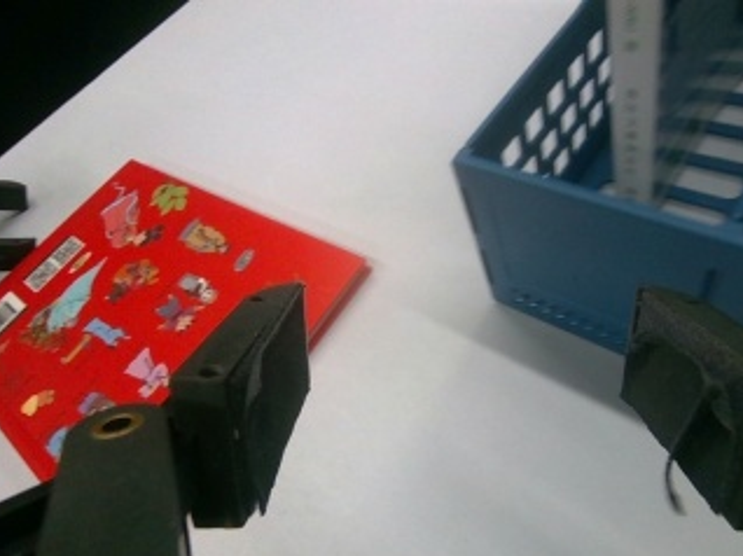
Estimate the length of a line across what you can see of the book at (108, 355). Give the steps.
Physical size ≈ 17.7 cm
Edge pixels: (13, 443), (261, 216)
Apparent size = √((261 - 13)² + (443 - 216)²) = 336 px
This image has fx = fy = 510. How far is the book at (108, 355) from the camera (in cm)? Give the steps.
Depth = focal length · physical size / apparent size = 510 · 17.7 / 336 = 26.9 cm
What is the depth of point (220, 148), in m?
0.375
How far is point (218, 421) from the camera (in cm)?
6.5
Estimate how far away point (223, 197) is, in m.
0.322
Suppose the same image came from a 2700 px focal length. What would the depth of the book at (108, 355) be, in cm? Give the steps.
Depth = focal length · physical size / apparent size = 2700 · 17.7 / 336 = 142.2 cm
